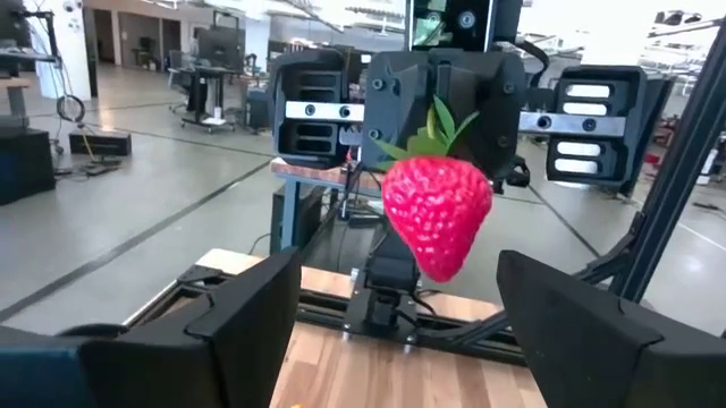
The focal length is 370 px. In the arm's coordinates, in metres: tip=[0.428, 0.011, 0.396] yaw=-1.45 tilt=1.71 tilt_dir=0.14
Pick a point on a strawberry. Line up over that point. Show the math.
Strawberry: pixel (437, 213)
Spot straight below the gripper: (399, 271)
Offset right in the picture ~ 0.005 m
Offset up in the picture ~ -0.008 m, ignoring height (the point only appears above the landing spot because of the viewpoint)
Picture right, in the arm's axes = (cos(yaw), sin(yaw)) = (cos(-1.45), sin(-1.45)) = (0.121, -0.993)
Picture up, in the arm's axes = (-sin(yaw), cos(yaw)) = (0.993, 0.121)
Move = offset right * picture right + offset up * picture up = 0.005 * (0.121, -0.993) + (-0.008) * (0.993, 0.121) = (-0.007, -0.006) m
New position = tip + move = (0.428, 0.011) + (-0.007, -0.006) = (0.421, 0.005) m
Length of the move = sqrt((-0.007)**2 + (-0.006)**2) = 0.009 m
Already lined up (within 0.02 m)? 0.009 < 0.02, so yes
